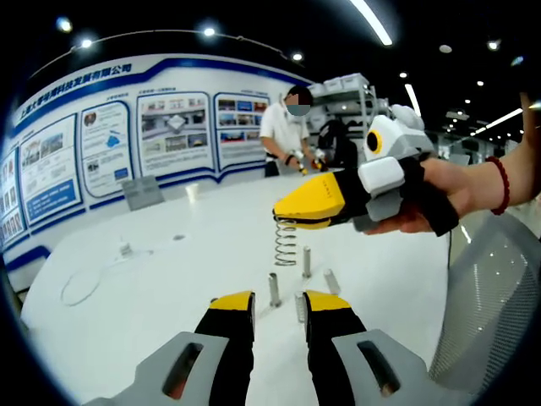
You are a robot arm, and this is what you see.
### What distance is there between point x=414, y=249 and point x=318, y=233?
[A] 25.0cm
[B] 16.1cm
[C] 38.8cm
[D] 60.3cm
[A] 25.0cm

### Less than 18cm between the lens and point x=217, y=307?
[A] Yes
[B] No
[A] Yes

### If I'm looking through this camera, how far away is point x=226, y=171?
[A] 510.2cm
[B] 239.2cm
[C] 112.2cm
[B] 239.2cm

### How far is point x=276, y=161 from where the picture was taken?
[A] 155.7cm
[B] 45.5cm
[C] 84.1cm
[A] 155.7cm

